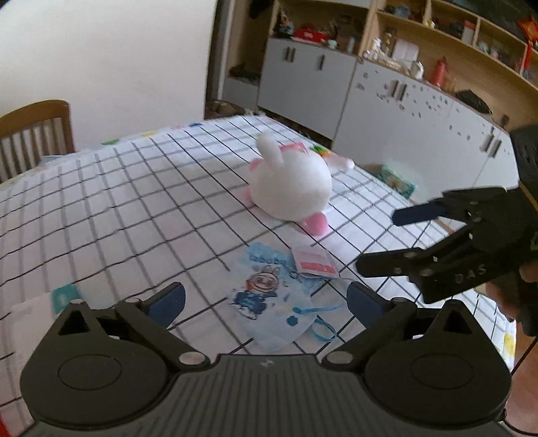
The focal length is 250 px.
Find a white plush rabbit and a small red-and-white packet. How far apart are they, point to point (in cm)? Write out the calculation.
White plush rabbit: at (290, 188), depth ≈ 27.8 cm
Small red-and-white packet: at (314, 264), depth ≈ 26.5 cm
Difference in the image plane ≈ 8.7 cm
Depth difference = 27.8 − 26.5 = 1.3 cm
Total distance = √(difference in the image plane² + depth difference²) = √(8.7² + 1.3²) = 8.8 cm
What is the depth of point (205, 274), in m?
0.245
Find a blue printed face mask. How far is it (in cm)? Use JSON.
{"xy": [269, 296], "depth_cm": 23.0}
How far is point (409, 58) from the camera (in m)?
1.490
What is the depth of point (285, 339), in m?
0.202
